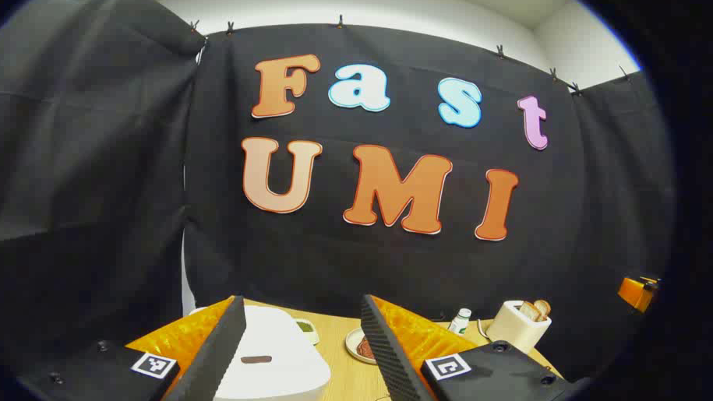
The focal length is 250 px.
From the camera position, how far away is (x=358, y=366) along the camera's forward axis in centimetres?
50.3

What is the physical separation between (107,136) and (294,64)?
0.795 metres

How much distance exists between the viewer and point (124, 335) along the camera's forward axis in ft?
1.521

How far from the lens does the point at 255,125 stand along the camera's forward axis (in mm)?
898

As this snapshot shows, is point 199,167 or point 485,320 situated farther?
point 199,167

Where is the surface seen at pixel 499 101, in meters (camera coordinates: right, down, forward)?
(0.637, -0.460, 0.862)

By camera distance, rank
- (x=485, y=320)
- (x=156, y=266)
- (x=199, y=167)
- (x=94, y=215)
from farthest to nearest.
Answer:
1. (x=199, y=167)
2. (x=485, y=320)
3. (x=156, y=266)
4. (x=94, y=215)

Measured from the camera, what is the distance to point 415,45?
34.44 inches

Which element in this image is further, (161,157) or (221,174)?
(221,174)

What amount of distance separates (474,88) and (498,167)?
1.232ft

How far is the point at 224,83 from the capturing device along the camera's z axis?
0.891m

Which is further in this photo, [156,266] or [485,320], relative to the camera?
[485,320]

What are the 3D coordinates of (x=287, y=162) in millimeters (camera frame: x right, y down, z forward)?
(-253, -163, 895)

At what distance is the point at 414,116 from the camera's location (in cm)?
87.5

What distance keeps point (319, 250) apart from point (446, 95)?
0.844m

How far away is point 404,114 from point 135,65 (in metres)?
1.028

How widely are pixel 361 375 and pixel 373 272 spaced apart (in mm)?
455

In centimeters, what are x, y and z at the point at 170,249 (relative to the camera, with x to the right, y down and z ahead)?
(-73.0, 23.3, 77.3)

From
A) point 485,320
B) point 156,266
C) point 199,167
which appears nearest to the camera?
point 156,266

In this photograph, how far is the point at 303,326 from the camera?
2.188 feet

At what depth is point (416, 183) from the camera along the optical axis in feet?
2.857

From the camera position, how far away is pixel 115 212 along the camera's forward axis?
506mm

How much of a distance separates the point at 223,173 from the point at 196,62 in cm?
65.0
